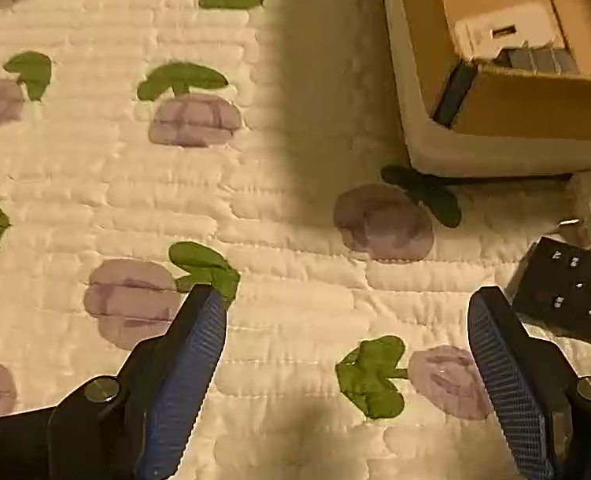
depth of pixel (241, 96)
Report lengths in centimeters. 25.9 cm
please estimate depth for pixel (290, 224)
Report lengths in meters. 0.228 m
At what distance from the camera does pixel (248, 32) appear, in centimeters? 27.4 cm
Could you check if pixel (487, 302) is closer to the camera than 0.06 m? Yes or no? no
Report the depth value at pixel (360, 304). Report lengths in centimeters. 21.0 cm
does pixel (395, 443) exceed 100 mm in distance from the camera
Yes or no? yes
